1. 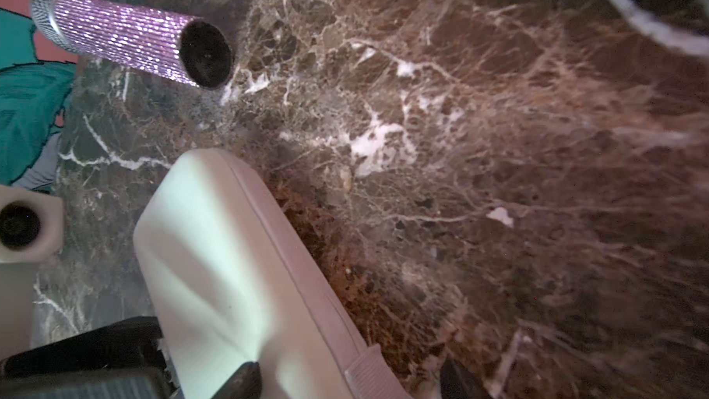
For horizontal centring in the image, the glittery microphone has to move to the right.
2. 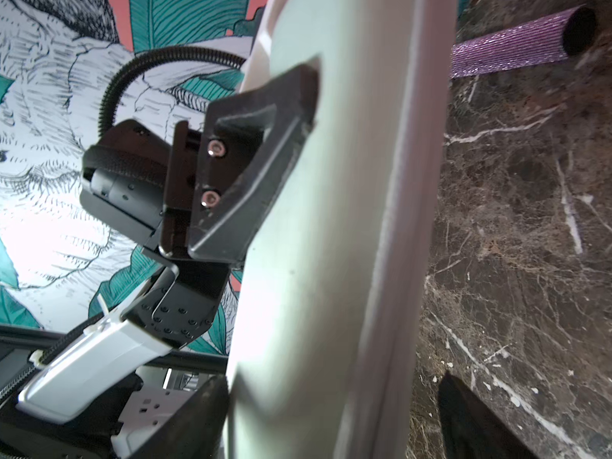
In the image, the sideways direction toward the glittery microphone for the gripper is right.
